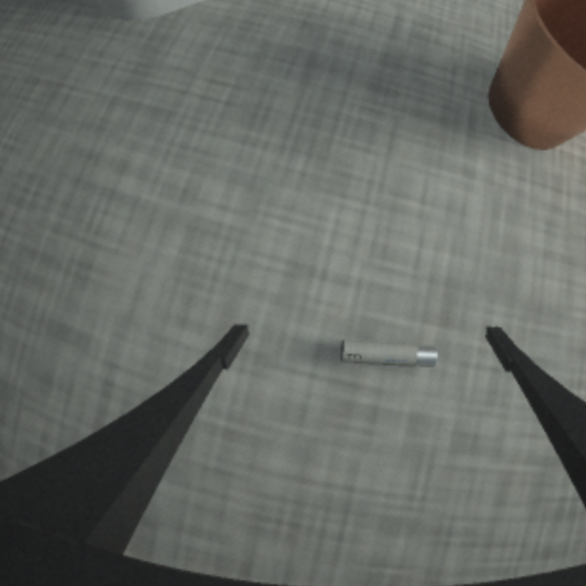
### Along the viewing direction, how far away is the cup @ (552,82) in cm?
17 cm.

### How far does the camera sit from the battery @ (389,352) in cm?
20 cm.

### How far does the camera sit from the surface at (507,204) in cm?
23 cm.

